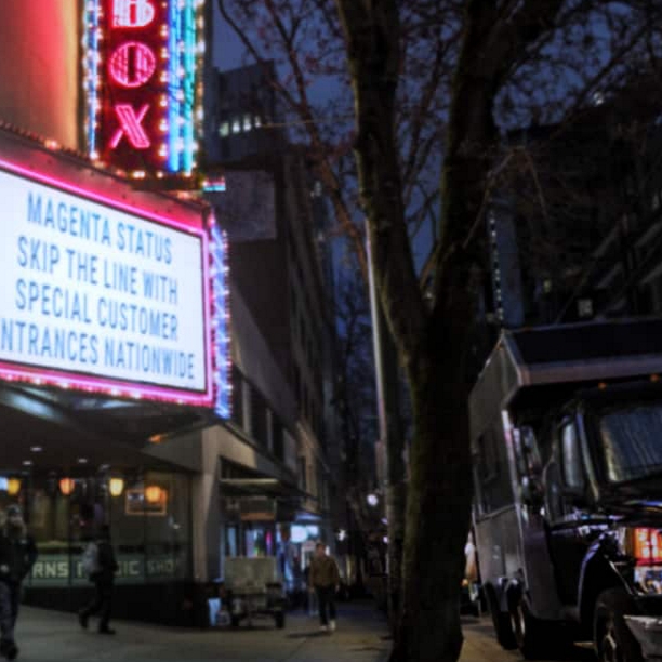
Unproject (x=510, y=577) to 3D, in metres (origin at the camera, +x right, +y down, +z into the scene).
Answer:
(2.12, 2.92, 12.31)

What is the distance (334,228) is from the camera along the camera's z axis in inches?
747

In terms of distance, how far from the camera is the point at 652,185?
39.7m

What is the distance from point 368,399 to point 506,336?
1881 inches

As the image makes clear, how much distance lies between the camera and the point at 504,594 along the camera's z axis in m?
13.1

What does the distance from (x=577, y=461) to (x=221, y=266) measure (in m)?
6.87

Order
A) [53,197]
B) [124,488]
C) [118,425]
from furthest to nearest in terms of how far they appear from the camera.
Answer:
1. [124,488]
2. [118,425]
3. [53,197]

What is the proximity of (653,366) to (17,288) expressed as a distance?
6.54 meters

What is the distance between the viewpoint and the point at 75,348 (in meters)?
11.8

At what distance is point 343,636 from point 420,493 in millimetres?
11484

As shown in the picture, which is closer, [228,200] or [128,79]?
[128,79]

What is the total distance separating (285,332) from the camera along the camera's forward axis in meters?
44.0

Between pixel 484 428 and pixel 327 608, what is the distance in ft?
27.0

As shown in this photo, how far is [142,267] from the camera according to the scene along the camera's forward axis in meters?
13.1

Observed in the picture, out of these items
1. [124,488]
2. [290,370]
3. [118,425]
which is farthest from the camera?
[290,370]

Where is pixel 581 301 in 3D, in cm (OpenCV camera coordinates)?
(796, -95, 3314)

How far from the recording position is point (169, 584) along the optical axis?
803 inches

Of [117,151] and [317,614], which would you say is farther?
[317,614]

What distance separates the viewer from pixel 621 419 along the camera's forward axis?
8928 millimetres

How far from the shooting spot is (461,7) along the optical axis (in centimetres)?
1168

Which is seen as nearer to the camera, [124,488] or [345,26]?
[345,26]

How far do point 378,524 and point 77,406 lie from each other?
946 cm

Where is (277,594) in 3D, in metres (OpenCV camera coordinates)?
(-1.09, 5.34, 20.93)
